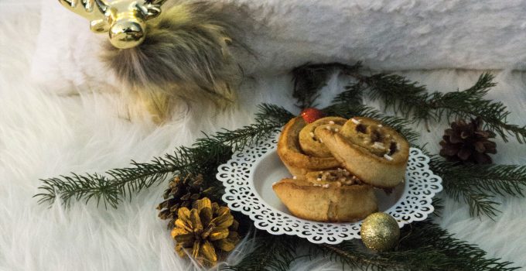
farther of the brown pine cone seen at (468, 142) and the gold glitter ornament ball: The brown pine cone
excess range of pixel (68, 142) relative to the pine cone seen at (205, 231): 14.9 centimeters
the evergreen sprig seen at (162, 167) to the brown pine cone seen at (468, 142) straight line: 29.7 centimeters
